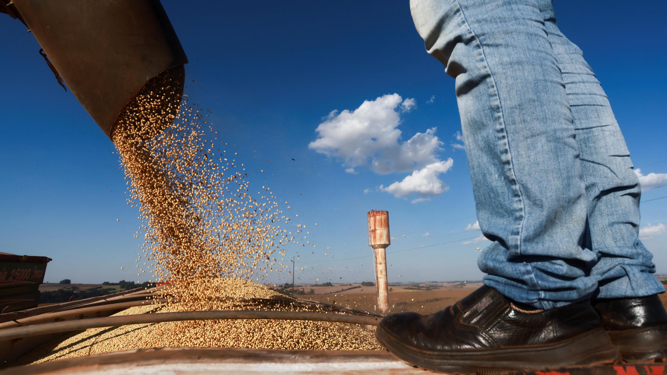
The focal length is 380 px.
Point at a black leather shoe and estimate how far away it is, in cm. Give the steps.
Pixel: (497, 336)
Edges: (375, 336), (608, 336)
Size in the image = 608 − 375 = 233 px
True size ≈ 28.5 cm
Distance from the camera = focal length × true size / size in the image = 380 × 28.5 / 233 = 46.5 cm
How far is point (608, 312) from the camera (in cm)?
49.2
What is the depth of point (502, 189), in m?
0.473
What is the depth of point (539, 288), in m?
0.452
